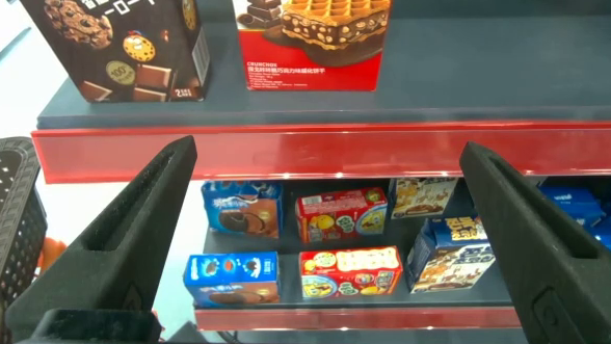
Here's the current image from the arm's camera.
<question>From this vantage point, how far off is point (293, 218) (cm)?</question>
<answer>62.0 cm</answer>
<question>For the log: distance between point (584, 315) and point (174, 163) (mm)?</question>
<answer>112 mm</answer>
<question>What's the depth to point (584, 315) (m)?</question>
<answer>0.070 m</answer>
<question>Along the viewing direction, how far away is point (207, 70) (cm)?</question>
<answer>25.1 cm</answer>
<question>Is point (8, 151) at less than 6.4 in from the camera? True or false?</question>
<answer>false</answer>
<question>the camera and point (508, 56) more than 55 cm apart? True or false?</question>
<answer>false</answer>
